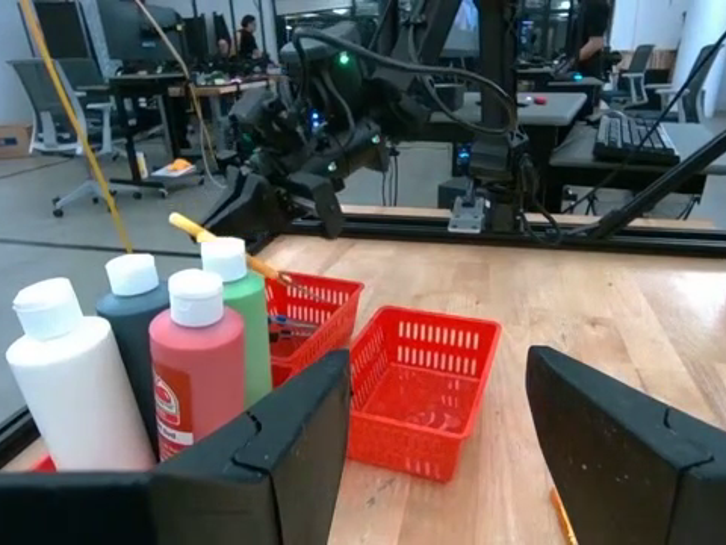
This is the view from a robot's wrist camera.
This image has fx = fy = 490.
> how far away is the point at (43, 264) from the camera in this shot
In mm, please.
around 2965 millimeters
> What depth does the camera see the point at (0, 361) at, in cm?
around 205.4 centimeters
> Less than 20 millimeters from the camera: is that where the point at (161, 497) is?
no
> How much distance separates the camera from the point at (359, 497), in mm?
around 328 millimeters
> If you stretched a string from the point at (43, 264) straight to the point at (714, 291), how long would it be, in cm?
around 332.4 centimeters
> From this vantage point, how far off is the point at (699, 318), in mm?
around 512 millimeters
